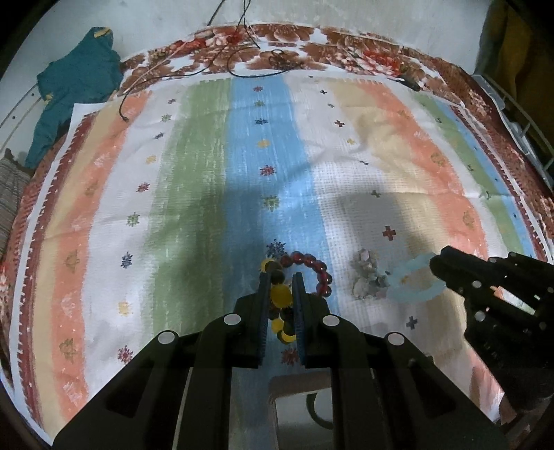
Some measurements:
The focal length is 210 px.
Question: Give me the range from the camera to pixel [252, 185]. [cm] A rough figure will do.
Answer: 27 cm

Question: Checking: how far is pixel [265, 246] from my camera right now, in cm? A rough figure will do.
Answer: 24 cm

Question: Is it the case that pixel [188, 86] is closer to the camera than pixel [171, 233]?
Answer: no

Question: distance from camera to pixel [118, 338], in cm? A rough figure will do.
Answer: 17 cm

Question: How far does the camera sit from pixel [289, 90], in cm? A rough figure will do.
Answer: 39 cm

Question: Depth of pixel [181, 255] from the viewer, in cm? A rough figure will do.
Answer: 22 cm

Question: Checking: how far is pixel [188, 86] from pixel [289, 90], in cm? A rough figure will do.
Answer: 25 cm

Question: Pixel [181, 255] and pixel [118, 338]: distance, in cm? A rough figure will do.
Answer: 13 cm

